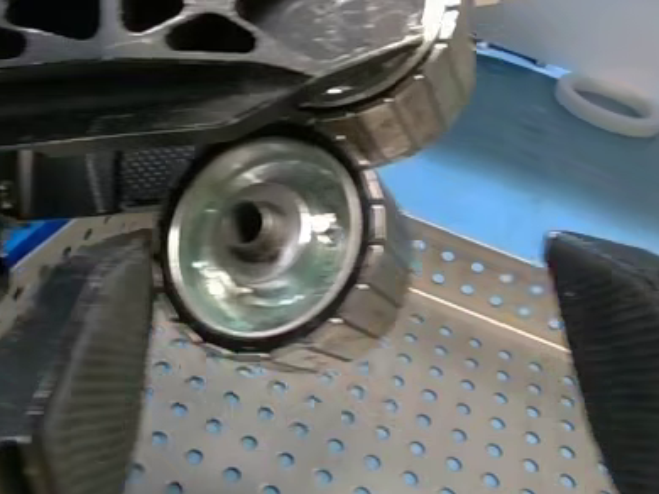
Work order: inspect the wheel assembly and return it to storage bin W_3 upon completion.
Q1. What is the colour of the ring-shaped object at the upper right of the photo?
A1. White

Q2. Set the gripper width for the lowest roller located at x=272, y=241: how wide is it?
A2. About 3.8 cm

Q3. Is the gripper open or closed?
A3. Open

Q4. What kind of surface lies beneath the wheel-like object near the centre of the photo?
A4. A metal surface perforated with many small holes lies beneath it.

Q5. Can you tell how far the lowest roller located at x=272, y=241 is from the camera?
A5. About 10.1 cm

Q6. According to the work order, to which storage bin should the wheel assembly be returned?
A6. W_3

